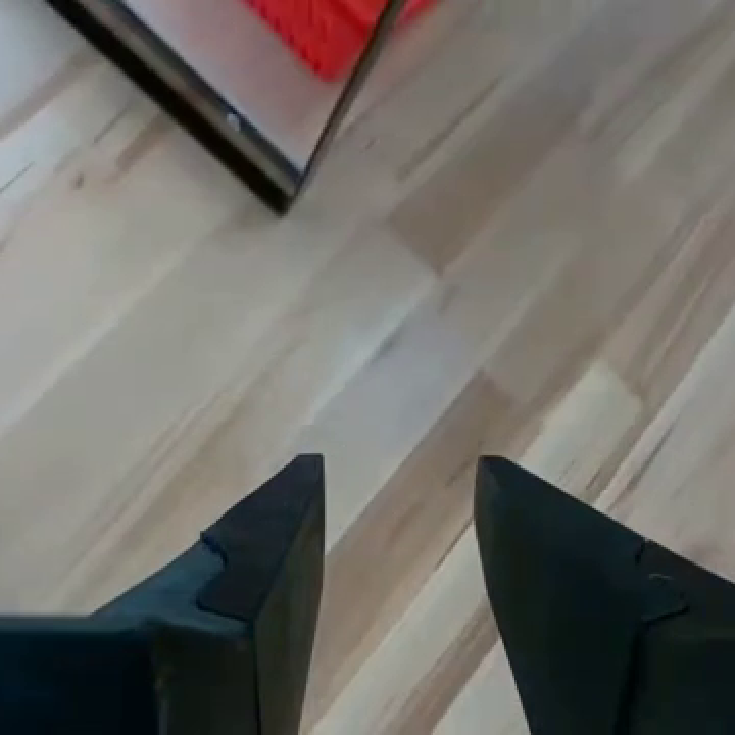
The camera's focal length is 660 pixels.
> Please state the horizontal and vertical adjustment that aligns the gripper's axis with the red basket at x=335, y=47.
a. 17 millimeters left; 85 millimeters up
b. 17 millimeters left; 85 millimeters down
a. 17 millimeters left; 85 millimeters up
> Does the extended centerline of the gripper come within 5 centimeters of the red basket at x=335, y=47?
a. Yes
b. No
b. No
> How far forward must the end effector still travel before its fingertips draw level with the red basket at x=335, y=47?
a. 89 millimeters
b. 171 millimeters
b. 171 millimeters
